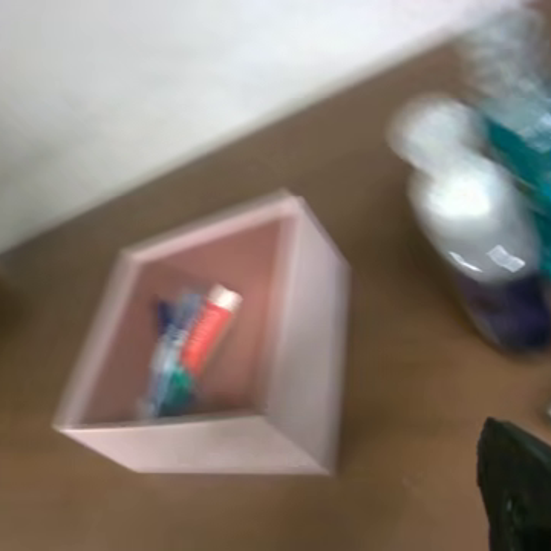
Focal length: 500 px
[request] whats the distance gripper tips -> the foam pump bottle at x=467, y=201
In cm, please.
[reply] 21cm
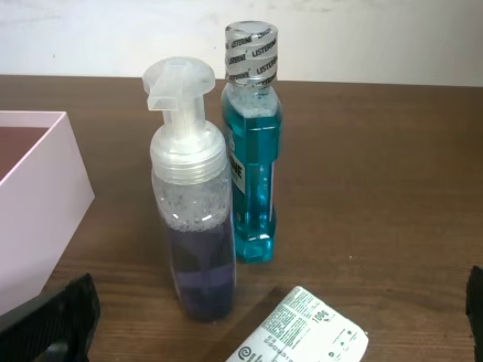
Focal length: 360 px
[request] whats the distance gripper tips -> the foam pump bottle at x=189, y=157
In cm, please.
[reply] 10cm
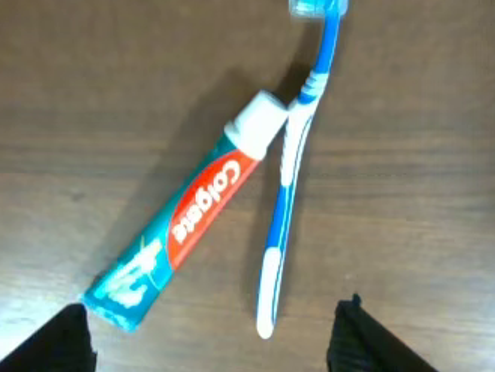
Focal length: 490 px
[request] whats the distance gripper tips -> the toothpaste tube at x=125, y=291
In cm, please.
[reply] 16cm
